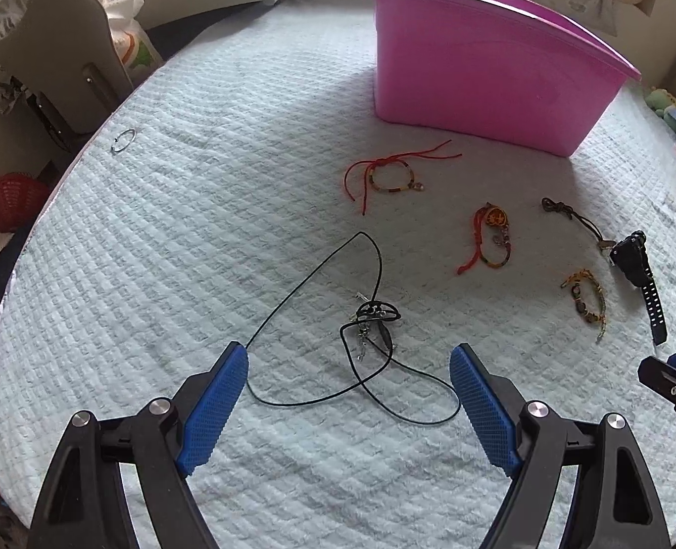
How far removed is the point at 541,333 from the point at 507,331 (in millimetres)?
36

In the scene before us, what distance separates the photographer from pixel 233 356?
0.110m

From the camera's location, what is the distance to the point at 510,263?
0.814 ft

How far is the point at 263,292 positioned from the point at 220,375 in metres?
0.143

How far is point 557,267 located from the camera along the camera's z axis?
24.4 centimetres

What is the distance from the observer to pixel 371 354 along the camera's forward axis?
0.216m

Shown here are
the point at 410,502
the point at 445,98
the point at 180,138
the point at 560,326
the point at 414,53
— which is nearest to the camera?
the point at 410,502

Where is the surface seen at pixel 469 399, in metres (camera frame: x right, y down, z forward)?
(0.047, 0.046, 0.096)

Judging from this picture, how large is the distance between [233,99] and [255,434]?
0.423 metres

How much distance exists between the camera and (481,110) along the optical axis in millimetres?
294

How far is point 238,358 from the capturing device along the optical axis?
0.115m

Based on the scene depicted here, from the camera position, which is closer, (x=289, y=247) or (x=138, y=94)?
(x=289, y=247)

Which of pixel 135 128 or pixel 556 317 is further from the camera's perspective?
pixel 135 128

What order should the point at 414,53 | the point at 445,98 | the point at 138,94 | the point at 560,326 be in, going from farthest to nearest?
the point at 138,94 → the point at 445,98 → the point at 414,53 → the point at 560,326

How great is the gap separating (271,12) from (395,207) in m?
0.818

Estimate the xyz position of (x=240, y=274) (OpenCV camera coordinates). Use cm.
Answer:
(-8.2, 0.0, 24.7)

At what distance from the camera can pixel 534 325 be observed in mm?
219

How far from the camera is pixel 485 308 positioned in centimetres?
22.9

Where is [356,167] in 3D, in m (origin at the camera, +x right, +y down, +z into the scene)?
(0.019, -0.111, 0.303)

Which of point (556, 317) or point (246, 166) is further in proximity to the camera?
point (246, 166)

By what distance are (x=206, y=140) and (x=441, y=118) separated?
29.4 cm

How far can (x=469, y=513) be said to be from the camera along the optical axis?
15.3 centimetres

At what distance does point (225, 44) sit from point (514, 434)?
0.775 metres
